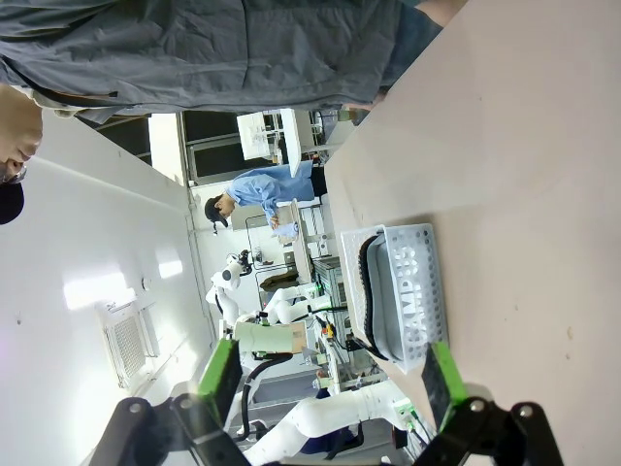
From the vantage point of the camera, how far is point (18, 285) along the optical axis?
1.450 m

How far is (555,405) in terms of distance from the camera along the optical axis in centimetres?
23.8

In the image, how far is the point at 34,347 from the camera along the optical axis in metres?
1.470

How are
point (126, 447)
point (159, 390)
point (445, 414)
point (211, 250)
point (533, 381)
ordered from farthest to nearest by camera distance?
point (211, 250) → point (159, 390) → point (533, 381) → point (445, 414) → point (126, 447)

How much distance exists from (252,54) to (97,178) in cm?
269.7

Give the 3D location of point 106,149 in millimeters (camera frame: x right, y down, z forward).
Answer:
(-1815, -804, 2674)

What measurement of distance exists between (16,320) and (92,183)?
1.387m

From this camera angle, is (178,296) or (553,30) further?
(178,296)

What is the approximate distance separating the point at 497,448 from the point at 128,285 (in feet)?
10.598

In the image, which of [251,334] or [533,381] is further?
[251,334]

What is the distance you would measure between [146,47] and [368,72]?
0.318 metres

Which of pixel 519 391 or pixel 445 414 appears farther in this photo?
pixel 519 391

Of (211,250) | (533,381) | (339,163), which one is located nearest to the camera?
(533,381)

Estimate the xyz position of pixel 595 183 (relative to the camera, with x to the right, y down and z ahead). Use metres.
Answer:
(0.197, -0.039, 0.184)

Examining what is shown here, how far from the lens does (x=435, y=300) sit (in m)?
0.461

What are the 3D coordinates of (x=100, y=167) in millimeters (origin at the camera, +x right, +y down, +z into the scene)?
(-1787, -613, 2564)

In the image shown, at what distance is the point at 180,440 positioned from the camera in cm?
8.9

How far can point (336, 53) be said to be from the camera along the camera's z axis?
443mm

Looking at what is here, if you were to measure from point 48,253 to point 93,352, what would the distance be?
77.5 centimetres

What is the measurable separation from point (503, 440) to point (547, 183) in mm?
226

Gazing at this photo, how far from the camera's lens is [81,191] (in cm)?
225.4

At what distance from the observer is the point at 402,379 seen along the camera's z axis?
709mm

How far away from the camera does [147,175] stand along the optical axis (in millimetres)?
3575
